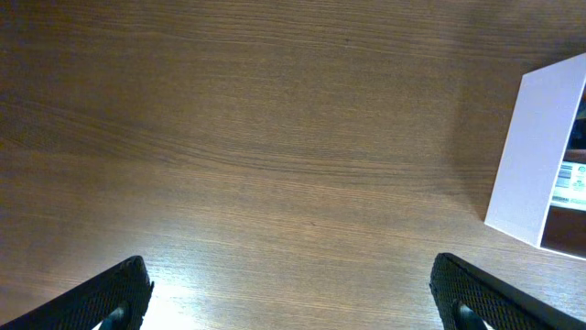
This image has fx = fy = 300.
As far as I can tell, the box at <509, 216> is 13.0in from the camera.
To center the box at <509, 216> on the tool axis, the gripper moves 9.5in right and 4.9in down.
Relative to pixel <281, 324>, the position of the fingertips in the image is higher.
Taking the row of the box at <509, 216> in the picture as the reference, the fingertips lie below it.
